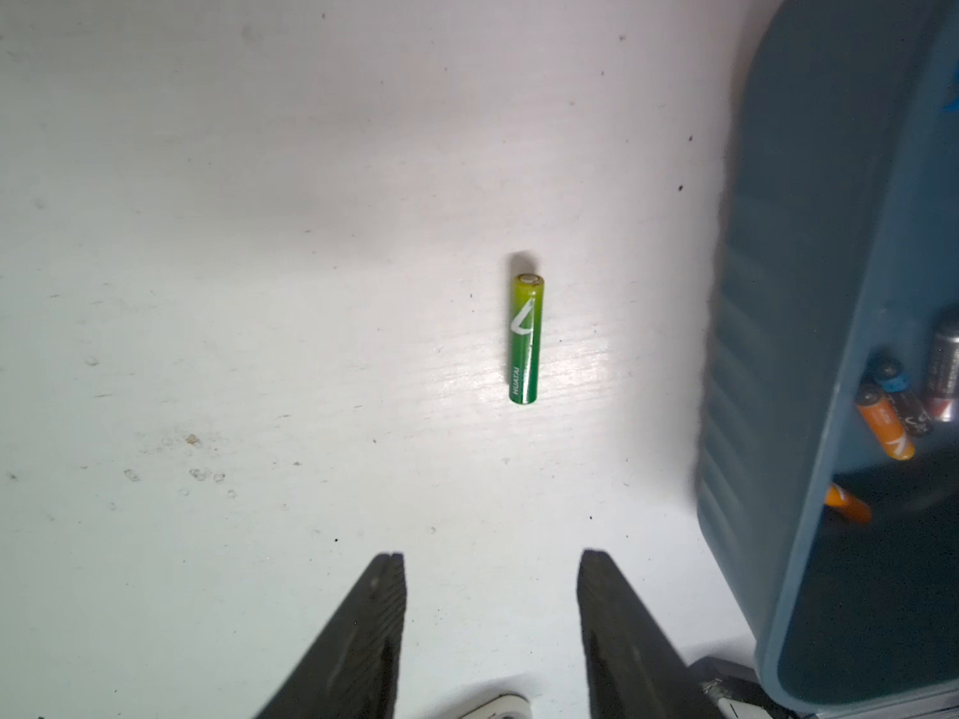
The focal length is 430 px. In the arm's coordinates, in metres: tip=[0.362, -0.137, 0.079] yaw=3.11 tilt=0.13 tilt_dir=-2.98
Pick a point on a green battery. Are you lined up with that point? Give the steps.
Green battery: at (524, 339)
Going straight down, the gripper lands at: (473, 391)
Error right in the image: about 0.017 m
Error up in the image: about 0.024 m
Image right, in the arm's axes = (cos(yaw), sin(yaw)) = (cos(3.11), sin(3.11)) = (-1.000, 0.032)
Image up, in the arm's axes = (-sin(yaw), cos(yaw)) = (-0.032, -1.000)
Move = error right * image right + error up * image up = 0.017 * (-1.000, 0.032) + 0.024 * (-0.032, -1.000) = (-0.018, -0.023) m
Goal = tip + move = (0.362, -0.137) + (-0.018, -0.023) = (0.344, -0.160) m
Distance to move = sqrt((-0.018)^2 + (-0.023)^2) = 0.029 m
Lined up (within 0.02 m)? 0.029 >= 0.02, so no
